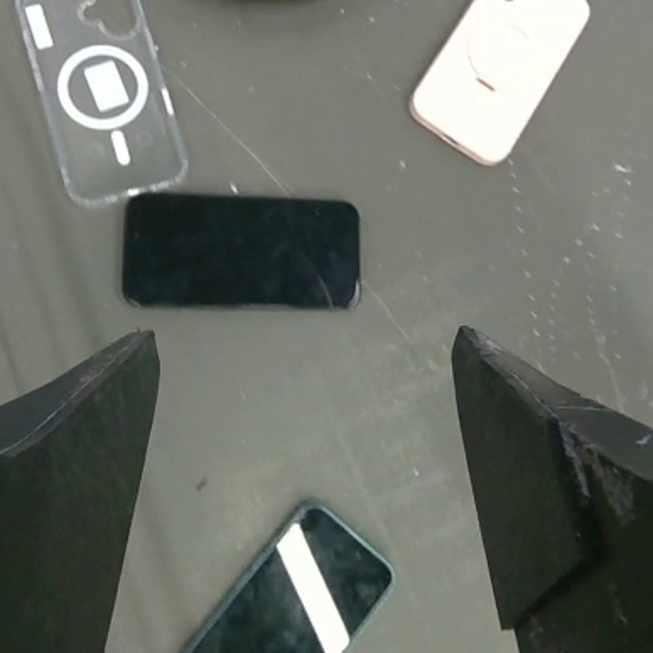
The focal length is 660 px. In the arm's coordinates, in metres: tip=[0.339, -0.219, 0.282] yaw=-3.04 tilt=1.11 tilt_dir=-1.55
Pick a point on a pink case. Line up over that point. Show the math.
Pink case: at (500, 59)
Where the gripper would land: (240, 392)
Offset right in the image ≈ 0.175 m
Offset up in the image ≈ 0.225 m
Image right, in the arm's axes = (cos(yaw), sin(yaw)) = (cos(-3.04), sin(-3.04)) = (-0.995, -0.101)
Image up, in the arm's axes = (-sin(yaw), cos(yaw)) = (0.101, -0.995)
Move = offset right × image right + offset up × image up = 0.175 × (-0.995, -0.101) + 0.225 × (0.101, -0.995) = (-0.151, -0.242) m
Goal = tip + move = (0.339, -0.219) + (-0.151, -0.242) = (0.188, -0.461) m
Distance to move = √((-0.151)² + (-0.242)²) = 0.285 m
Lined up already (within 0.02 m)? 0.285 ≥ 0.02, so no
